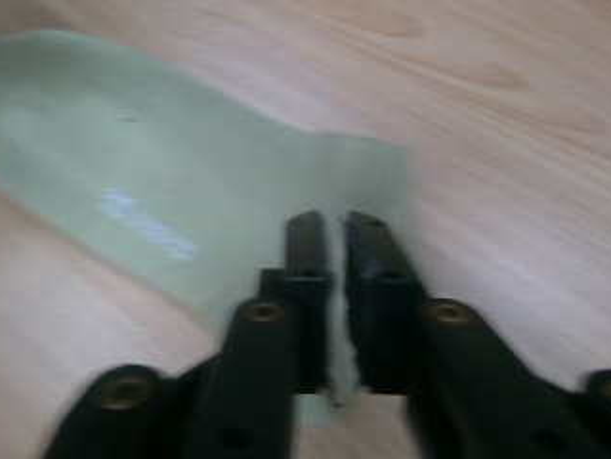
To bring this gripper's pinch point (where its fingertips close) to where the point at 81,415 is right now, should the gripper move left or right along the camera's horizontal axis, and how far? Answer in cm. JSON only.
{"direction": "left", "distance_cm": 3.4}

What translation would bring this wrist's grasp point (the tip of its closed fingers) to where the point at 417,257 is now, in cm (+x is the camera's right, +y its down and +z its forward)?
(3.8, 0.4, 4.8)

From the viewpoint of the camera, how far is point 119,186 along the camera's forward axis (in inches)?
6.42

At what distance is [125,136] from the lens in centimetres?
16.7

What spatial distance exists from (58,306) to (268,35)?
0.142 m

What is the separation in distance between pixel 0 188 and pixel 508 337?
0.207 meters

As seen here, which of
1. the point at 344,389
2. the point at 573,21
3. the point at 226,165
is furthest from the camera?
the point at 573,21

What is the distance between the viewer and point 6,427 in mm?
142

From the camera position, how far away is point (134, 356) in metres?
0.150

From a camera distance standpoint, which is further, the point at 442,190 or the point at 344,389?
the point at 442,190

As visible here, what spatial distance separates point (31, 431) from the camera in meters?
0.142

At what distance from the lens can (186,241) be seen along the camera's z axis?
15.8cm

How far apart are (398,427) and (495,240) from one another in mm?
79

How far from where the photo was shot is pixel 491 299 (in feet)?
0.514

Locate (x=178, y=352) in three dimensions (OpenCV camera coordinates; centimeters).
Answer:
(-4.6, 4.5, 14.9)

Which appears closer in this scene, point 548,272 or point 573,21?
point 548,272

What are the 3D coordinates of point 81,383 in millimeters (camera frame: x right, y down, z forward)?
(-81, 56, 147)

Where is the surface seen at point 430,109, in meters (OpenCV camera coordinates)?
(0.052, -0.050, 0.176)

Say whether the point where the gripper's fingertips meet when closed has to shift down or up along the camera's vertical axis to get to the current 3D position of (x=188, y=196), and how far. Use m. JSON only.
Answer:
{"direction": "up", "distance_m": 0.020}

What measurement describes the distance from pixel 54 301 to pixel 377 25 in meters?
0.177

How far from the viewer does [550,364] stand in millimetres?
151

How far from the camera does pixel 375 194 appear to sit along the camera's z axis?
6.50 inches

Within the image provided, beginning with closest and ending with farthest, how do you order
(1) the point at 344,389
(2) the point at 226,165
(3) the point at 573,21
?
(1) the point at 344,389 < (2) the point at 226,165 < (3) the point at 573,21

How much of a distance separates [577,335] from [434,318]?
4.55 inches

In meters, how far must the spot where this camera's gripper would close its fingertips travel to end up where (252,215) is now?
0.056

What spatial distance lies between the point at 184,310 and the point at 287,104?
0.308 ft
